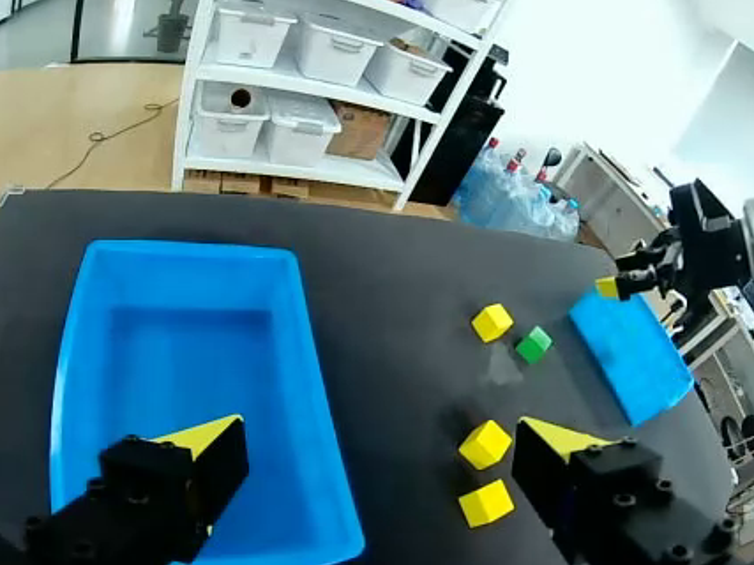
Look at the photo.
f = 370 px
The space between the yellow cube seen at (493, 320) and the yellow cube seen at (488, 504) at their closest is 7.1 in.
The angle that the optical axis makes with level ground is 42 degrees.
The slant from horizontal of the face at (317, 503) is 85 degrees.
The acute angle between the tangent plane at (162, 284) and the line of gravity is 3 degrees.
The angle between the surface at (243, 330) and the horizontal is 1 degree.
